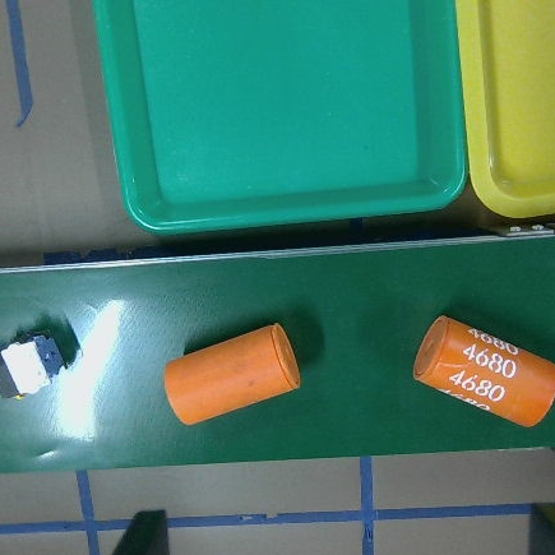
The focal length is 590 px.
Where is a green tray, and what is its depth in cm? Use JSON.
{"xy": [260, 111], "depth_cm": 43.9}
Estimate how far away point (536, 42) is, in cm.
42.3
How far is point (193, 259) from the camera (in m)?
0.40
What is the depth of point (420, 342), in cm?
40.7
